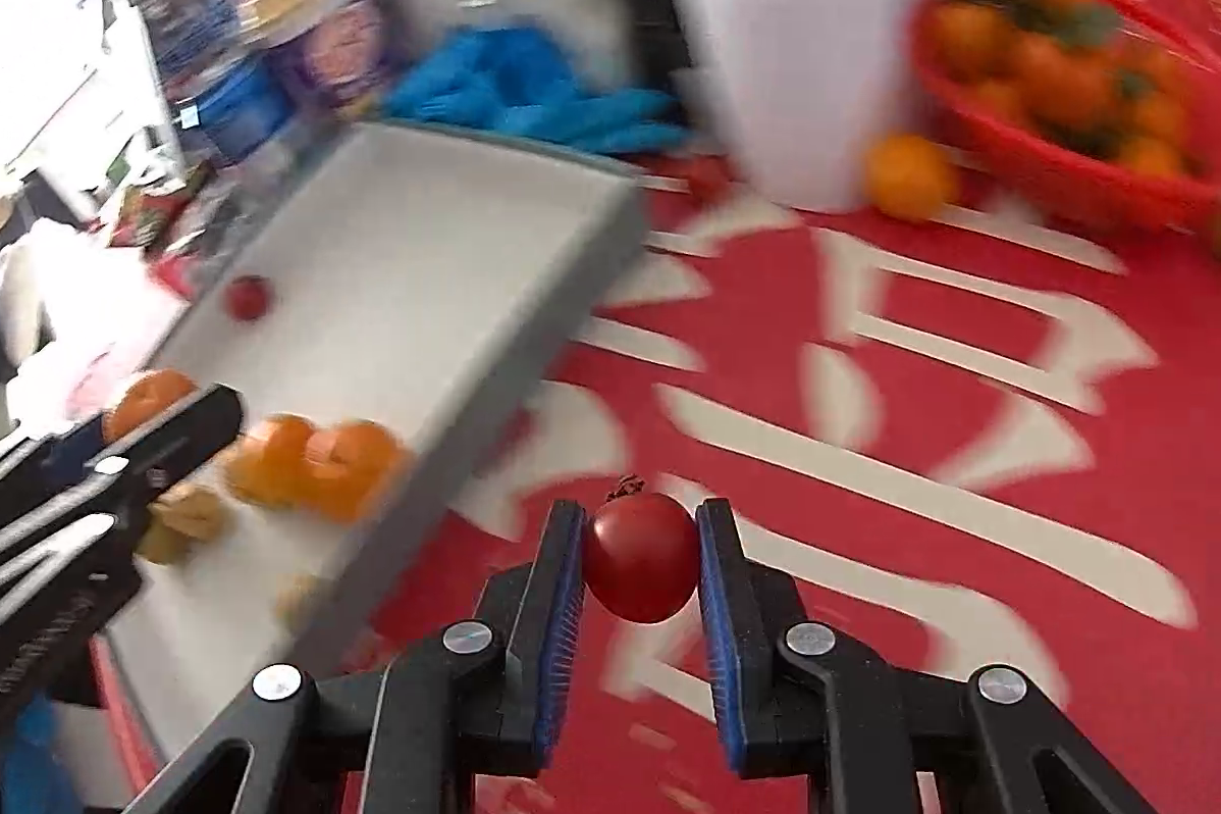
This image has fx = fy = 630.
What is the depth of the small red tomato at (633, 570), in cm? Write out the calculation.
Physical size ≈ 2.4 cm
Endpoints: (611, 612), (673, 499)
Size in pixels = √((673 − 611)² + (612 − 499)²) = 129 px
Distance from the camera = focal length × physical size ÷ size in pixels = 630 × 2.4 ÷ 129 = 11.7 cm
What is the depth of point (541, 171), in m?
0.257
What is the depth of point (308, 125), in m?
0.308
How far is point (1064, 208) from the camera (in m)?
0.193
